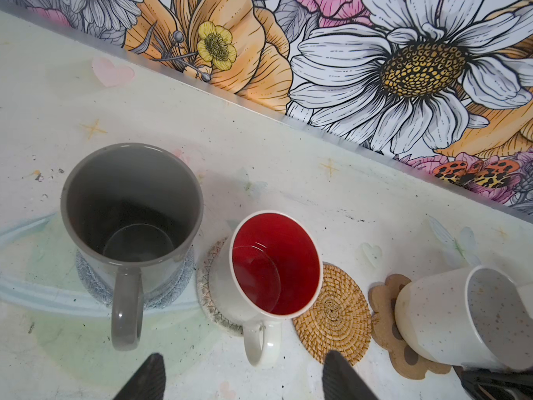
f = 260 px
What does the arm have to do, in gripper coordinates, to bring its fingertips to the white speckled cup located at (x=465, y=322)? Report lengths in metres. 0.207 metres right, 0.101 metres down, 0.113 metres forward
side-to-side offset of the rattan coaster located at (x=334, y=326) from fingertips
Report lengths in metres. 0.104 metres right
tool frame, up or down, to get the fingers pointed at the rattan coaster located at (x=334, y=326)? down
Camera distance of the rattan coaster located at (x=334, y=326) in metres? approximately 0.299 metres
